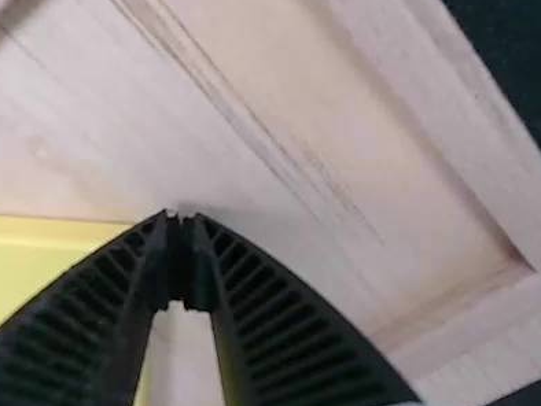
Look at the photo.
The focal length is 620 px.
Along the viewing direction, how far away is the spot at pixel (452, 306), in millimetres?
140
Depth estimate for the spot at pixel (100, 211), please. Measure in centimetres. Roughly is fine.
12
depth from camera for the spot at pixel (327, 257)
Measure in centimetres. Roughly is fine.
13
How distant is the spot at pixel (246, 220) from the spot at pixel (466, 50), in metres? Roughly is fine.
0.05
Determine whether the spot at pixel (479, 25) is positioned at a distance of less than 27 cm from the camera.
yes
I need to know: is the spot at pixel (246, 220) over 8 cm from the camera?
yes
